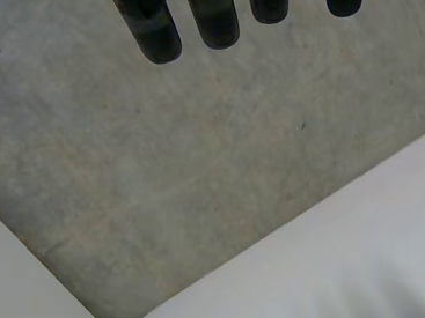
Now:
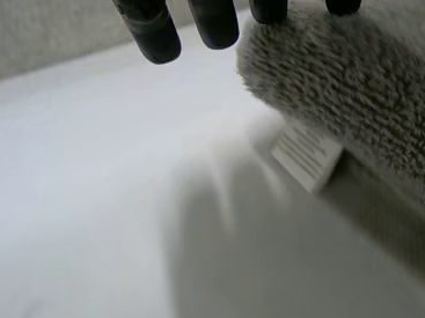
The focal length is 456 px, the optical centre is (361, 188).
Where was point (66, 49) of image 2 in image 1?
[351, 169]
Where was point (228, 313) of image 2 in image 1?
out of view
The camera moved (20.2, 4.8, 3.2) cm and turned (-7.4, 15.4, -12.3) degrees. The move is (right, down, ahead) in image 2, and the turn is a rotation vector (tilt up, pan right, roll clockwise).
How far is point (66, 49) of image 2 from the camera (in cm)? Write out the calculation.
Same point in image 1: (351, 169)
Lens distortion: small
Corrected for the turn = (351, 169) rotated by (7.4, -15.4, 12.3) degrees = (236, 92)
Shift in x = 236 - 66 = 170 px
Pixels from centre = 236 - 361 = -125 px
Depth = (focal length * move right - pixels from centre * move ahead) / shift = (456 * 20.2 - (-125) * 3.2) / 170 = (9211.2 - (-400)) / 170 = 9611.2 / 170 = 56.5 cm
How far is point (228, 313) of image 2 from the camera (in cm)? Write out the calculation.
Same point in image 1: out of view, so can't triangulate
Estimated depth: about 22.9 cm
